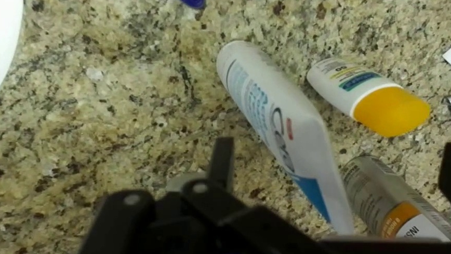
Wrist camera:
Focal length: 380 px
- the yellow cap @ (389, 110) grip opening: 4 centimetres
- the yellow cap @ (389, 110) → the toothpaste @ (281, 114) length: 11 centimetres
